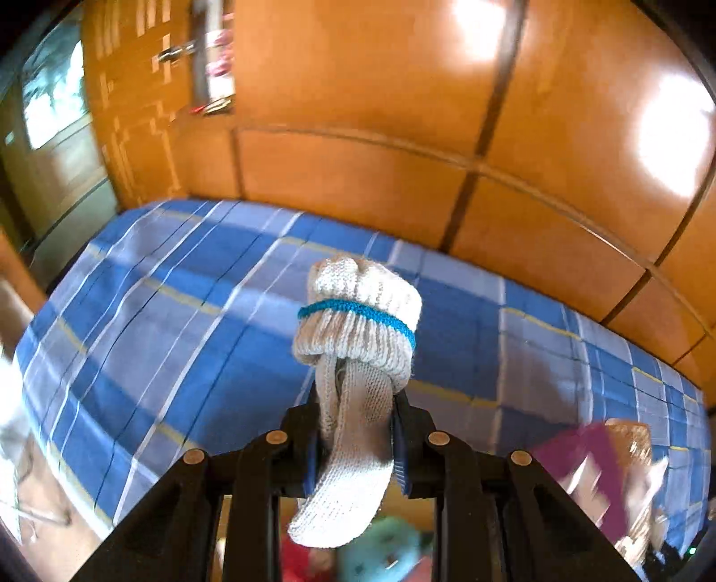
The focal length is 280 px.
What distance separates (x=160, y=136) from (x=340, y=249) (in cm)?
110.8

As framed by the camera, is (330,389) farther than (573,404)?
No

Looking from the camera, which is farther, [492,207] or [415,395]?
[492,207]

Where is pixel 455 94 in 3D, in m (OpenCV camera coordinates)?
(0.123, -0.268, 0.242)

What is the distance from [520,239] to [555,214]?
0.073 metres

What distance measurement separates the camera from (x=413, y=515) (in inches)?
7.62

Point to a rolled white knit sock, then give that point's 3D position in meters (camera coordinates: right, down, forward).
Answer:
[358, 340], at (0.001, 0.010, 0.101)

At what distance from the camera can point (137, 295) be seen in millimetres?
322

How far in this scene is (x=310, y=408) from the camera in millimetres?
94

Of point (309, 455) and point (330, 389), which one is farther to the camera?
point (330, 389)

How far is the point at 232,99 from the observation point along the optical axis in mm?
320

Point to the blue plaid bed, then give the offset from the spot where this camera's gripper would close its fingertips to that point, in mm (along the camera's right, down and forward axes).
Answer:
(187, 296), offset (-234, -58, 202)

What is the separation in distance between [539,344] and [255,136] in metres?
0.551

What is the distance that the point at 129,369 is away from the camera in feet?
0.840

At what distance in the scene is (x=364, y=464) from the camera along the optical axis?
0.084 m

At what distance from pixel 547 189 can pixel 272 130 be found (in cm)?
42.2

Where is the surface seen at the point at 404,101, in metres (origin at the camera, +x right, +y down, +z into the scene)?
(0.062, -0.271, 0.272)

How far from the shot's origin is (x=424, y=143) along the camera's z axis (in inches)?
12.20

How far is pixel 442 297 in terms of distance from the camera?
1.187 feet
